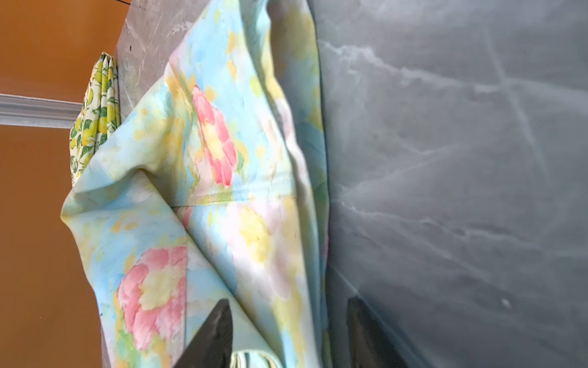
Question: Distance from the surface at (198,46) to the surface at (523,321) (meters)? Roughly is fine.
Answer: approx 0.14 m

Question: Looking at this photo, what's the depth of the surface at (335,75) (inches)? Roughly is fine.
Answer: I'd say 4 in.

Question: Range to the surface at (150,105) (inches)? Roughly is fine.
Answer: Depth: 7 in.

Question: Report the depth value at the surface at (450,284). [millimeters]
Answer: 79 mm from the camera.

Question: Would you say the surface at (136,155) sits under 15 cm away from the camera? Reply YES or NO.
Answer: NO

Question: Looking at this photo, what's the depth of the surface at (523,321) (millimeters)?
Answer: Close to 68 mm.

